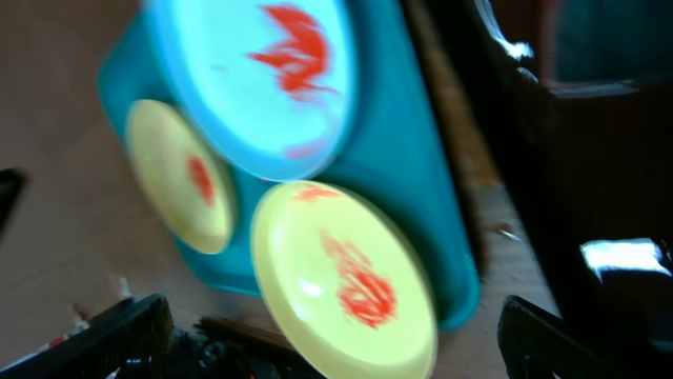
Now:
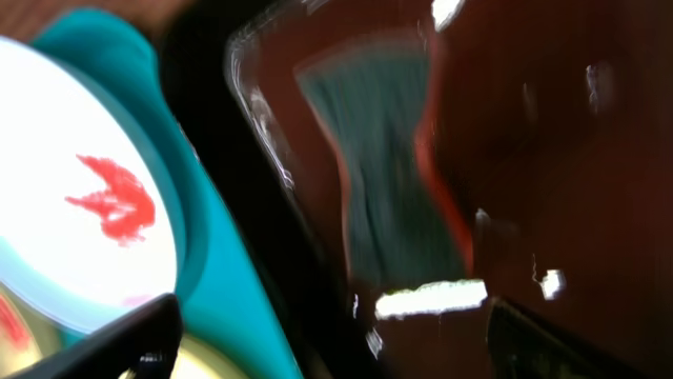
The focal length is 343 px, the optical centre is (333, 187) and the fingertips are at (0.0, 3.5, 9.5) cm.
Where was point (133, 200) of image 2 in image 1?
[310, 47]
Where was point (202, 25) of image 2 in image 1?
out of view
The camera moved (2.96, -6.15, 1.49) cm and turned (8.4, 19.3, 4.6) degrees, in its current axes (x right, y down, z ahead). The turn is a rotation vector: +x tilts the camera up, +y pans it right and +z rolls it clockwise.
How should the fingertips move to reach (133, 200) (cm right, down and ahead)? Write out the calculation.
Match in image 1: (310, 47)
Lens distortion: small
Corrected for the turn = (310, 47) rotated by (-8.4, -19.3, -4.6) degrees = (181, 101)
Disparity in y = 101 - 200 = -99 px
Pixels from centre = 101 - 187 = -86 px
Depth = (focal length * move down - pixels from centre * move ahead) / disparity = (343 * (-6.15) - (-86) * 1.49) / (-99) = (-2109.45 - (-128.14)) / (-99) = -1981.31 / (-99) = 20.0 cm
Right of the camera = (x - centre x) * depth / focal length = (133 - 333) * 20.0 / 343 = -11.7 cm
Down from the camera = (y - centre y) * depth / focal length = (200 - 187) * 20.0 / 343 = 0.8 cm
From the fingertips = (right, down, depth) - fingertips = (-11.7, 0.8, 20.0) - (0.0, 3.5, 9.5) = (-11.7, -2.7, 10.5) cm
Is that point where the fingertips would close? no
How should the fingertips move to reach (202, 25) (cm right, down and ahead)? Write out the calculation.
Match in image 1: out of view, so can't triangulate
Estimated depth ~ 12.6 cm
Right of the camera = (x - centre x) * depth / focal length = (202 - 333) * 12.6 / 343 = -4.8 cm
Down from the camera = (y - centre y) * depth / focal length = (25 - 187) * 12.6 / 343 = -6.0 cm
From the fingertips = (right, down, depth) - fingertips = (-4.8, -6.0, 12.6) - (0.0, 3.5, 9.5) = (-4.8, -9.5, 3.1) cm
Is that point where the fingertips would close? no
